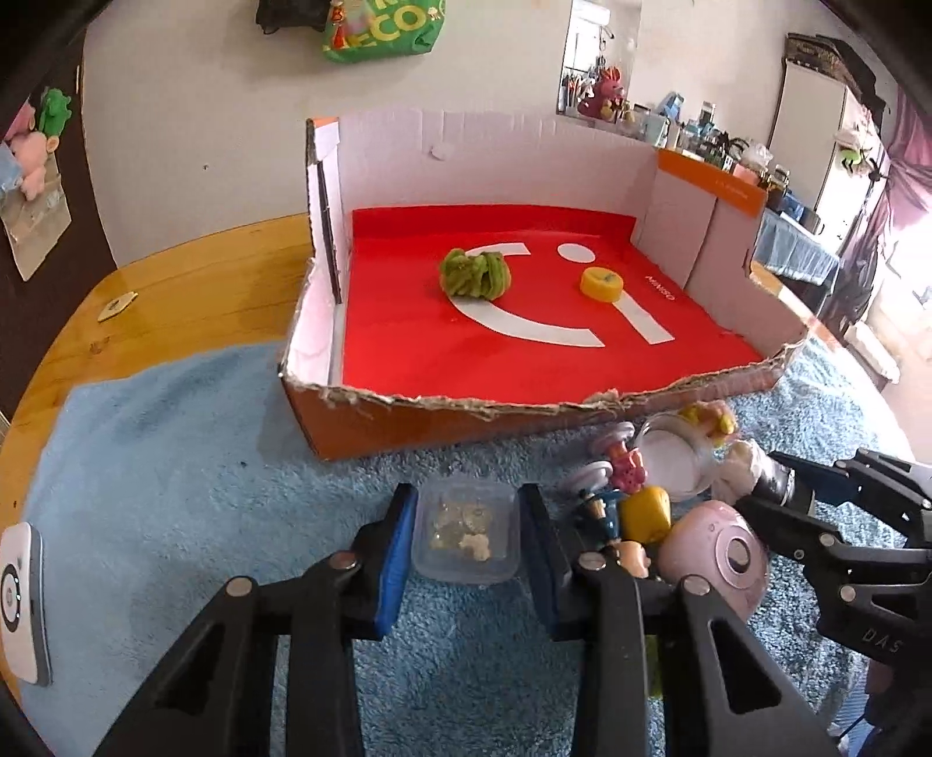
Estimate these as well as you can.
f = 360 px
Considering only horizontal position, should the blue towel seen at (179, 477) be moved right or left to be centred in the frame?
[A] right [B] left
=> [A]
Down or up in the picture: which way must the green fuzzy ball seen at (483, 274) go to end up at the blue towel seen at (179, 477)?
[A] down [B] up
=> [A]
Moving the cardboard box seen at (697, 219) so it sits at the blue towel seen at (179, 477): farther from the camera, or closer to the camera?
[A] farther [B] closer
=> [B]
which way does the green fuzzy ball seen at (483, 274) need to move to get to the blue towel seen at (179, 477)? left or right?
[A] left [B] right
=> [A]
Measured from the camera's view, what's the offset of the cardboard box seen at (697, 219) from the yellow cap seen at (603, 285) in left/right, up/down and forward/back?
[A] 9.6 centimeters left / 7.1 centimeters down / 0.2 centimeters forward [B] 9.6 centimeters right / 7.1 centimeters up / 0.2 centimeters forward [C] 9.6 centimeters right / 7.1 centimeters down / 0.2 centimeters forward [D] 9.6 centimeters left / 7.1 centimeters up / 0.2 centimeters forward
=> [B]
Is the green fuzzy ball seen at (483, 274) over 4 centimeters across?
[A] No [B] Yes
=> [A]
